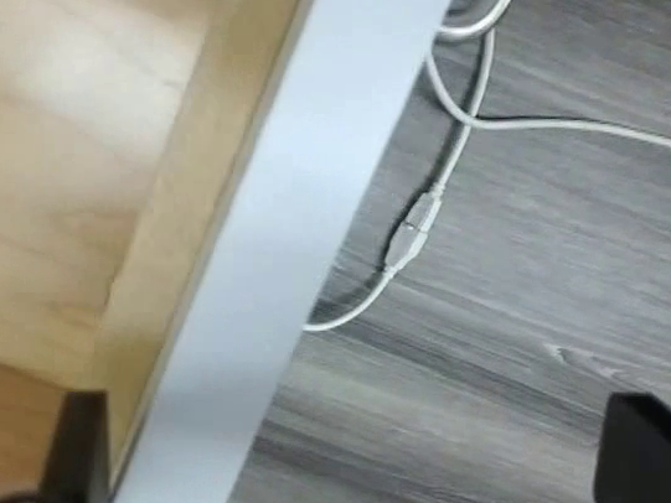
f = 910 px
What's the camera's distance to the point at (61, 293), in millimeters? 238
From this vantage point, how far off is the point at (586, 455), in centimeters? 110.3
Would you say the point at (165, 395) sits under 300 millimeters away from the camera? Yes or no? yes
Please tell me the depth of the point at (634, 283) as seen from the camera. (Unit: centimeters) 105.8
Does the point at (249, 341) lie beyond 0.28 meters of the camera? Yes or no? no
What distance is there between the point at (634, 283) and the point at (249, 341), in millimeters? 966
